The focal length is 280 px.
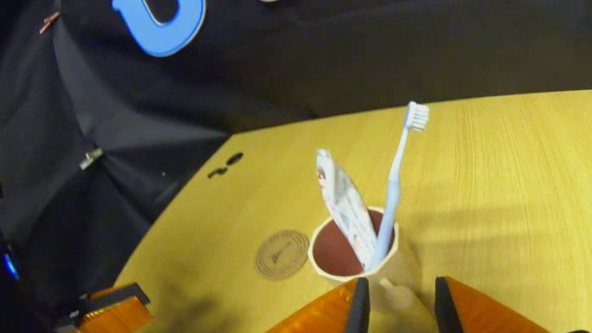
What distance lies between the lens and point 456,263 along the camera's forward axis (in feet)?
0.723

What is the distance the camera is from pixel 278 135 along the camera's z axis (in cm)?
69.9

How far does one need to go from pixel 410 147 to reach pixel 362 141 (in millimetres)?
101

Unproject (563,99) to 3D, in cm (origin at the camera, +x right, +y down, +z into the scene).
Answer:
(43.1, -13.4, 28.8)

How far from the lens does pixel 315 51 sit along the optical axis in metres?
0.464

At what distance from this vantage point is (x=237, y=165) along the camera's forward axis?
0.675 meters

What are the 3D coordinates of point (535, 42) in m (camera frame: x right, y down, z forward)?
(0.345, -0.226, 0.267)

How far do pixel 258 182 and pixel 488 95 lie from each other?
1.564 ft

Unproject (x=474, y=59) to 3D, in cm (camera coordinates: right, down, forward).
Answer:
(27.3, -20.2, 34.9)

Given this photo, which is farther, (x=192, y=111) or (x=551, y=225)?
(x=192, y=111)

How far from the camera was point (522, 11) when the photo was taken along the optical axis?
24.2cm

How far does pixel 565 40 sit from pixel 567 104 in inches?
5.01

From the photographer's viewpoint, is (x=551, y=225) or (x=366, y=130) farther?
(x=366, y=130)

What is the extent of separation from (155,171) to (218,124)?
1.262ft

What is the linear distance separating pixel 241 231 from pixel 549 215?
0.436 m

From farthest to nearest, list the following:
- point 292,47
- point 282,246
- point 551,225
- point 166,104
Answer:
point 166,104, point 292,47, point 282,246, point 551,225

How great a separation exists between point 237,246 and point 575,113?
0.586 m

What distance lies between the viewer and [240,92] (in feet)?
2.071

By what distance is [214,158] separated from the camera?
31.88 inches

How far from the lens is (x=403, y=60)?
0.412 meters

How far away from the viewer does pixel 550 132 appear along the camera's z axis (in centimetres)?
26.2

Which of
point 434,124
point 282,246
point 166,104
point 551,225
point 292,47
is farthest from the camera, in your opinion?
point 166,104

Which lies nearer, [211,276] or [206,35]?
[211,276]
